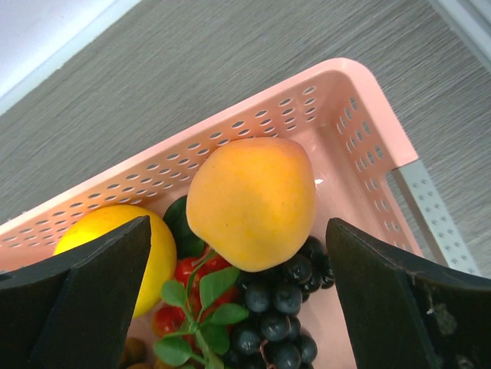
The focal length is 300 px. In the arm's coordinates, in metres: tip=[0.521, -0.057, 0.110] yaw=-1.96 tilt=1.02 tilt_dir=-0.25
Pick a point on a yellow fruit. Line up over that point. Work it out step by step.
Yellow fruit: pixel (159, 257)
Where the gripper would land: (241, 224)
Offset right in the picture ≈ -0.064 m
Offset up in the picture ≈ -0.022 m
Picture right, in the arm's axes = (cos(yaw), sin(yaw)) = (cos(-1.96), sin(-1.96)) = (-0.379, -0.925)
Picture up, in the arm's axes = (-sin(yaw), cos(yaw)) = (0.925, -0.379)
Move = offset right × picture right + offset up × picture up = -0.064 × (-0.379, -0.925) + (-0.022) × (0.925, -0.379) = (0.004, 0.068) m
Target = tip + move = (0.521, -0.057) + (0.004, 0.068) = (0.525, 0.011) m
Length of the move = √(0.004² + 0.068²) = 0.068 m
Lined up already (within 0.02 m)? 0.068 ≥ 0.02, so no
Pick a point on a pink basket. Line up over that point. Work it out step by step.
Pink basket: pixel (360, 115)
Where the gripper would land: (241, 224)
Offset right in the picture ≈ 0.063 m
Offset up in the picture ≈ 0.056 m
Picture right, in the arm's axes = (cos(yaw), sin(yaw)) = (cos(-1.96), sin(-1.96)) = (-0.379, -0.925)
Picture up, in the arm's axes = (-sin(yaw), cos(yaw)) = (0.925, -0.379)
Move = offset right × picture right + offset up × picture up = 0.063 × (-0.379, -0.925) + 0.056 × (0.925, -0.379) = (0.028, -0.079) m
Target = tip + move = (0.521, -0.057) + (0.028, -0.079) = (0.549, -0.136) m
Length of the move = √(0.028² + (-0.079)²) = 0.084 m
Lined up already (within 0.02 m)? 0.084 ≥ 0.02, so no
